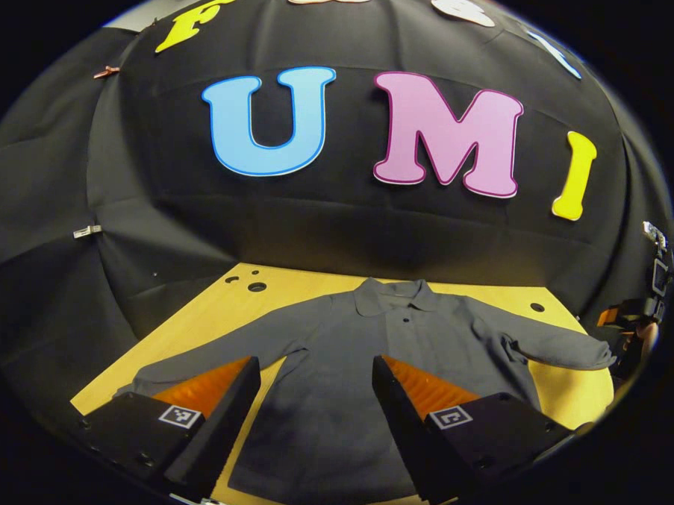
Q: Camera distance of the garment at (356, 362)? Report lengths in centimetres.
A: around 38.5 cm
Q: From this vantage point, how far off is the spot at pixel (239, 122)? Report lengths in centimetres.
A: around 46.8 cm
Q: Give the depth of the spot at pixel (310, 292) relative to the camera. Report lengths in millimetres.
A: around 635 mm
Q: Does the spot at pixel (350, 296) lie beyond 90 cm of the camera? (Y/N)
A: N
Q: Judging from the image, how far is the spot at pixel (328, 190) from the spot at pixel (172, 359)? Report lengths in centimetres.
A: around 53.9 cm
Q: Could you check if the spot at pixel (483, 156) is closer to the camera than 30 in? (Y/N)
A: Y
